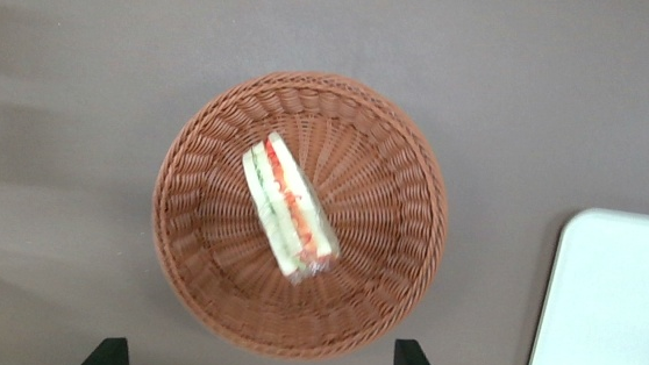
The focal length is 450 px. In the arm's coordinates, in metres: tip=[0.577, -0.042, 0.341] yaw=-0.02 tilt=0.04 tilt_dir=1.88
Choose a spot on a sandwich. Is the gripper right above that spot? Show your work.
Sandwich: pixel (290, 207)
Where the gripper would land: (286, 229)
Error right in the image ≈ 0.003 m
Error up in the image ≈ 0.017 m
Image right, in the arm's axes = (cos(yaw), sin(yaw)) = (cos(-0.02), sin(-0.02)) = (1.000, -0.020)
Image up, in the arm's axes = (-sin(yaw), cos(yaw)) = (0.020, 1.000)
Move = error right × image right + error up × image up = 0.003 × (1.000, -0.020) + 0.017 × (0.020, 1.000) = (0.003, 0.017) m
New position = tip + move = (0.577, -0.042) + (0.003, 0.017) = (0.580, -0.025) m
Distance to move = √(0.003² + 0.017²) = 0.017 m
Lined up (within 0.02 m)? 0.017 < 0.02, so yes
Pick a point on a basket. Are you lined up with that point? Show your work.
Basket: pixel (389, 264)
Where the gripper would land: (286, 229)
Error right in the image ≈ 0.108 m
Error up in the image ≈ -0.059 m
Image right, in the arm's axes = (cos(yaw), sin(yaw)) = (cos(-0.02), sin(-0.02)) = (1.000, -0.020)
Image up, in the arm's axes = (-sin(yaw), cos(yaw)) = (0.020, 1.000)
Move = error right × image right + error up × image up = 0.108 × (1.000, -0.020) + (-0.059) × (0.020, 1.000) = (0.107, -0.061) m
New position = tip + move = (0.577, -0.042) + (0.107, -0.061) = (0.684, -0.103) m
Distance to move = √(0.107² + (-0.061)²) = 0.123 m
Lined up (within 0.02 m)? 0.123 ≥ 0.02, so no
